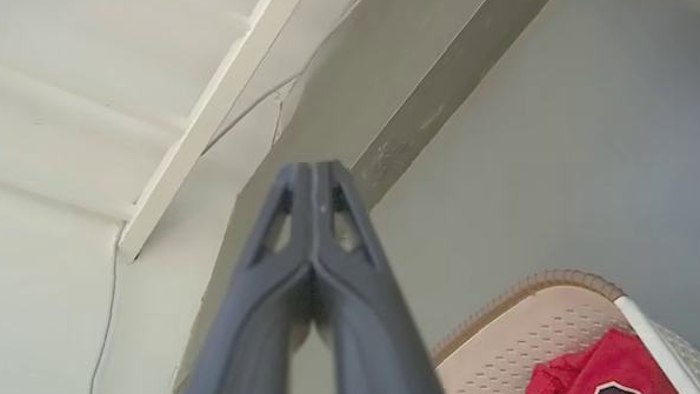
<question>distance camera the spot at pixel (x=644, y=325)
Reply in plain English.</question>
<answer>The spot at pixel (x=644, y=325) has a depth from the camera of 34.6 cm.</answer>
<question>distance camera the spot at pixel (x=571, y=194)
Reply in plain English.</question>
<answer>The spot at pixel (x=571, y=194) has a depth from the camera of 56.4 cm.</answer>
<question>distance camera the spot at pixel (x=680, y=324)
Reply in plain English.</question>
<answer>The spot at pixel (x=680, y=324) has a depth from the camera of 45.4 cm.</answer>
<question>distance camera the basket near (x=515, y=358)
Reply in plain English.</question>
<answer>The basket near (x=515, y=358) has a depth from the camera of 45.5 cm.</answer>
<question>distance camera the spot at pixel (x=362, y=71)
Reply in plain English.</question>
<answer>The spot at pixel (x=362, y=71) has a depth from the camera of 79.8 cm.</answer>
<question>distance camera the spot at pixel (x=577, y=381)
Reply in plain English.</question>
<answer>The spot at pixel (x=577, y=381) has a depth from the camera of 45.0 cm.</answer>
